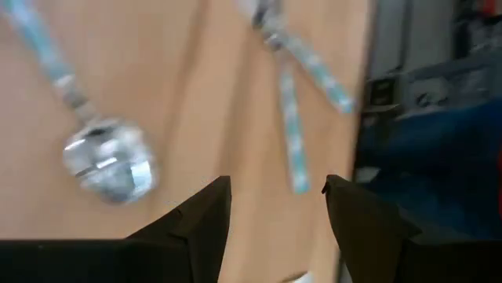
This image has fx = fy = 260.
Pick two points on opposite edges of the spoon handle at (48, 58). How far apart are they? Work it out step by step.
Physical span ≈ 1.3 cm
Edges: (40, 64), (59, 52)
Span in the image = sqrt((59 - 40)^2 + (64 - 52)^2) = 22 px
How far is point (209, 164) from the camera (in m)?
0.210
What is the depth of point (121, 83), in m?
0.172
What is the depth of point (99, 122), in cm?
16.4
